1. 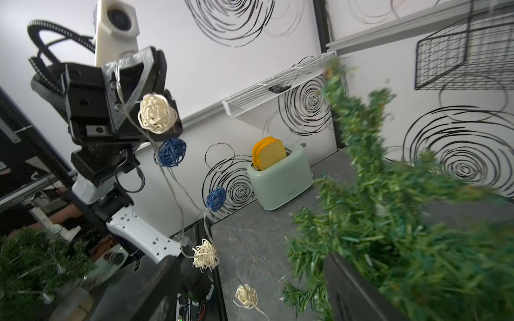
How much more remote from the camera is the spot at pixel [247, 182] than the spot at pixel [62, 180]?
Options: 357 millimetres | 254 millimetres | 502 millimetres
254 millimetres
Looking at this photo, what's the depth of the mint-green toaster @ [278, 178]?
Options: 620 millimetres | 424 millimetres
620 millimetres
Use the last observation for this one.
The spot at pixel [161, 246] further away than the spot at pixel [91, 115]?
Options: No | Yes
Yes
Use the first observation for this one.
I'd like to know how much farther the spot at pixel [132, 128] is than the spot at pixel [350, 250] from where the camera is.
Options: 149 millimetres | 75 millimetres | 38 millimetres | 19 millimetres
38 millimetres
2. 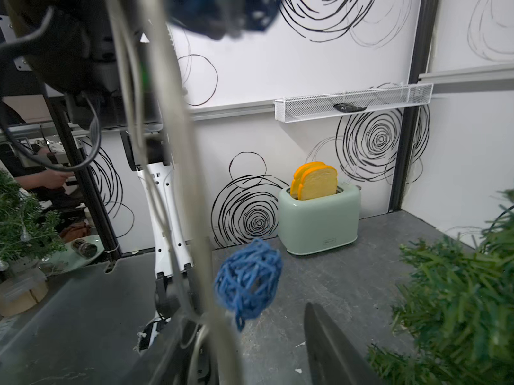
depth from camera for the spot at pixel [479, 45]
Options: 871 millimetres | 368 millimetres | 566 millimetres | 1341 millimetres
566 millimetres
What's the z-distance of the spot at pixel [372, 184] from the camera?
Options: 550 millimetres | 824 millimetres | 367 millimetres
824 millimetres
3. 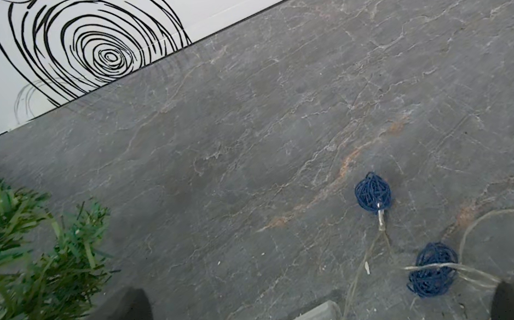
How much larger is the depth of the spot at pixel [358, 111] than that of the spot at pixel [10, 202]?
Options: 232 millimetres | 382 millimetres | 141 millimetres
141 millimetres
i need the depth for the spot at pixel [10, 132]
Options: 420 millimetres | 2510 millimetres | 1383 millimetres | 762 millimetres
762 millimetres
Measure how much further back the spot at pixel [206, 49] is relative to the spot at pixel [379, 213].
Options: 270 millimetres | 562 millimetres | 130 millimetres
270 millimetres
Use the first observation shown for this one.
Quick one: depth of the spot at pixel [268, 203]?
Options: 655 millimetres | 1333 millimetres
655 millimetres
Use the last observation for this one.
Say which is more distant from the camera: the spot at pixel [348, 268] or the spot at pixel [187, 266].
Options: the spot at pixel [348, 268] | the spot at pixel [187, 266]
the spot at pixel [187, 266]
